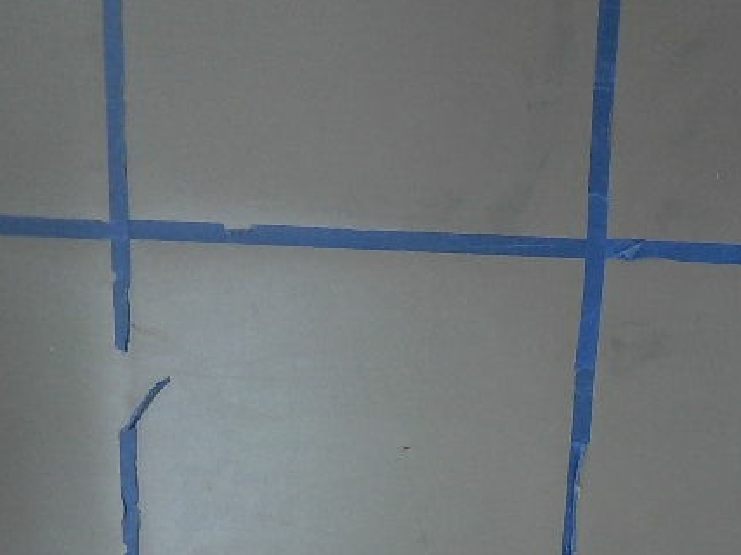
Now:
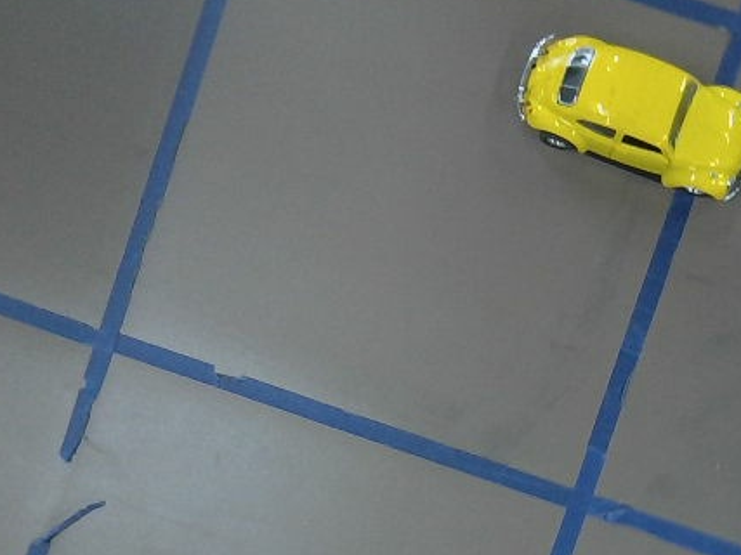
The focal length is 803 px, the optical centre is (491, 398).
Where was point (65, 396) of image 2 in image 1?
[102, 292]
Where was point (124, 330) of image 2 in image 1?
[131, 216]
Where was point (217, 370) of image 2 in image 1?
[227, 226]
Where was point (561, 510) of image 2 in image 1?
[580, 262]
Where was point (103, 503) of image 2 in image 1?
[168, 379]
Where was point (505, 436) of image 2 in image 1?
[509, 207]
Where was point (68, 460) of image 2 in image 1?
[125, 350]
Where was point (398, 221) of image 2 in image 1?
[346, 28]
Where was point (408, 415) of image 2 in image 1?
[413, 215]
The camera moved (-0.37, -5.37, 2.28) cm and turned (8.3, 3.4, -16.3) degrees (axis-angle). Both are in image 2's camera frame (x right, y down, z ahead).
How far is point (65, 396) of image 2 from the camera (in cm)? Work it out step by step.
Match in image 1: (102, 292)
Lens distortion: small
Corrected for the turn = (102, 292) rotated by (-8.3, -3.4, 16.3) degrees = (80, 293)
Disparity in y = 293 - 396 = -103 px
Pixels from centre = 293 - 398 = -105 px
Depth = (focal length * move down - pixels from centre * move ahead) / disparity = (803 * (-5.37) - (-105) * 2.28) / (-103) = (-4312.11 - (-239.4)) / (-103) = -4072.71 / (-103) = 39.5 cm
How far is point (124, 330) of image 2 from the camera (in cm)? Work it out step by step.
Match in image 1: (131, 216)
Lens distortion: small
Corrected for the turn = (131, 216) rotated by (-8.3, -3.4, 16.3) degrees = (135, 231)
Disparity in y = 231 - 330 = -99 px
Pixels from centre = 231 - 398 = -167 px
Depth = (focal length * move down - pixels from centre * move ahead) / disparity = (803 * (-5.37) - (-167) * 2.28) / (-99) = (-4312.11 - (-380.76)) / (-99) = -3931.35 / (-99) = 39.7 cm
